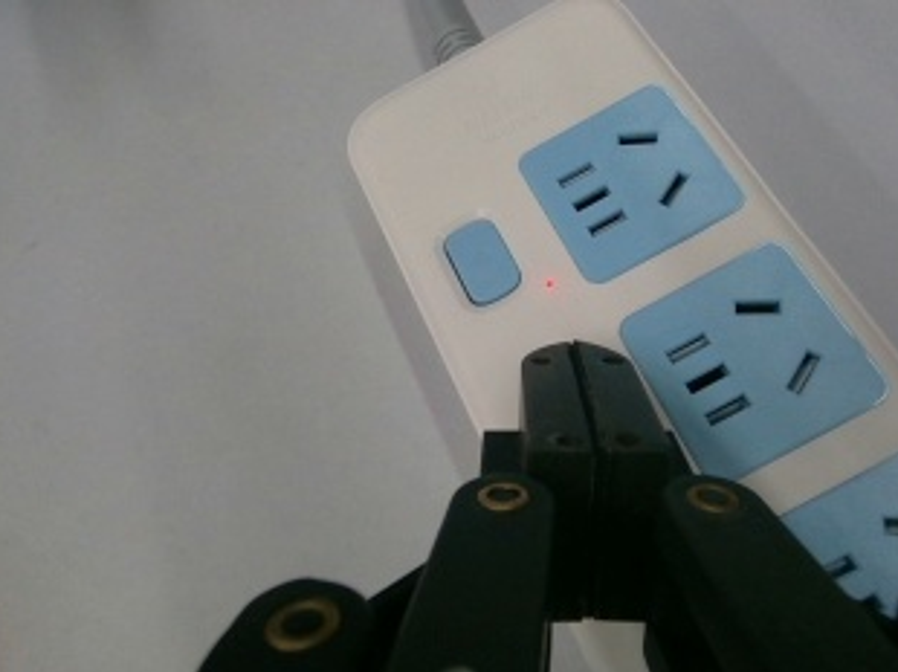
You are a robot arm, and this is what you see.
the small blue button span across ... 1.1 cm
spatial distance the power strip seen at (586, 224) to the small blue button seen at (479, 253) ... 2.2 cm
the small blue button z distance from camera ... 12.6 cm
